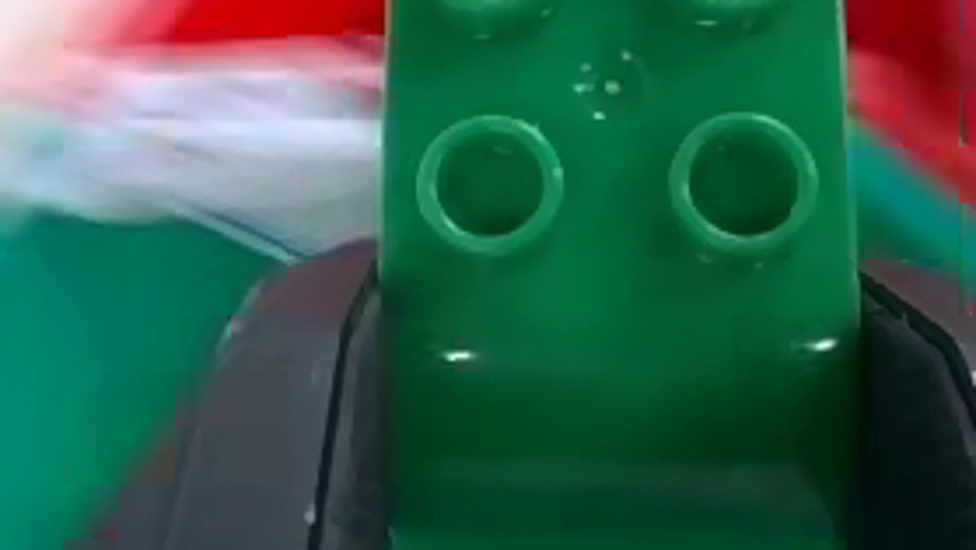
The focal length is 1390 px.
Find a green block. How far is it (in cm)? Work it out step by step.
Position in the image: (617, 246)
Endpoints: (387, 153), (845, 133)
Size in pixels = √((845 − 387)² + (153 − 133)²) = 458 px
True size ≈ 2.9 cm
Distance = focal length × true size / size in pixels = 1390 × 2.9 / 458 = 8.8 cm
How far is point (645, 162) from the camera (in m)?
0.087
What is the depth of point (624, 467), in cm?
8.6
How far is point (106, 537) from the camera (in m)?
0.064
